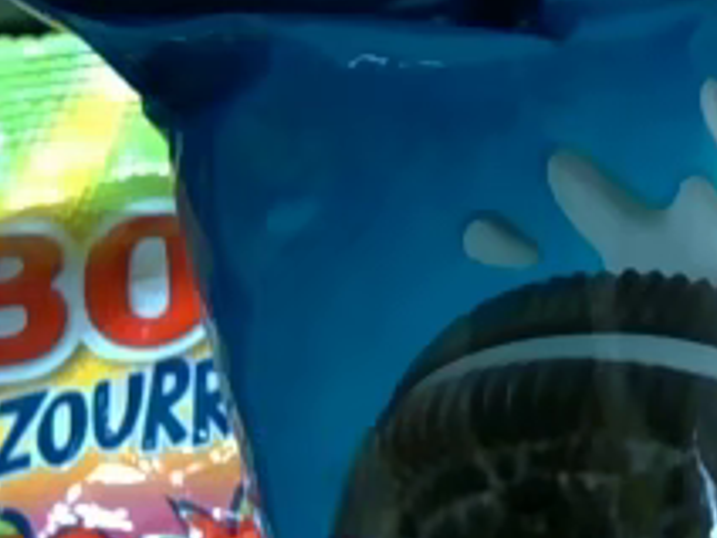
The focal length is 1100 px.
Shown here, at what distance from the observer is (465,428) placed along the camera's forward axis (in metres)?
0.07

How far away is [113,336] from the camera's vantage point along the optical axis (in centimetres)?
17.6

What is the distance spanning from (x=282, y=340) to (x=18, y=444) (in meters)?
0.12

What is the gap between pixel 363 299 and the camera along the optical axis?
0.228ft

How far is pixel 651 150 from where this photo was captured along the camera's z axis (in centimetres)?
6.8

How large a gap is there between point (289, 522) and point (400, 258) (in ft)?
0.06

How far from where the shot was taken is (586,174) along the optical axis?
6.7 centimetres

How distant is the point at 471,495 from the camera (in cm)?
6.5

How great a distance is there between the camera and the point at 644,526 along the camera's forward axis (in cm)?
6.3

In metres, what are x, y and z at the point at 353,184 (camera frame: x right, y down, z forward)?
(0.000, -0.005, 0.071)

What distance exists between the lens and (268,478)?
0.07 metres

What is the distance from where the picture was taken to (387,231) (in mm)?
70

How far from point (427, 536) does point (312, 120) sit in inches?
1.06

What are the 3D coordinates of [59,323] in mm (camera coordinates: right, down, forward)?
(-43, 9, 177)

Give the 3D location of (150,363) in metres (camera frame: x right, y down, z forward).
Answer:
(-0.030, 0.015, 0.176)
